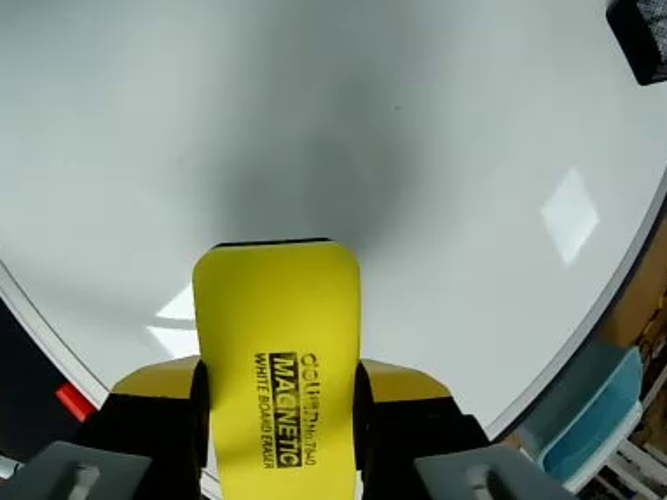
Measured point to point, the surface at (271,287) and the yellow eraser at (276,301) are 4 mm apart.
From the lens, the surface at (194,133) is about 158 mm away.
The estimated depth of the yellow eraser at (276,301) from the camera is 95 mm.
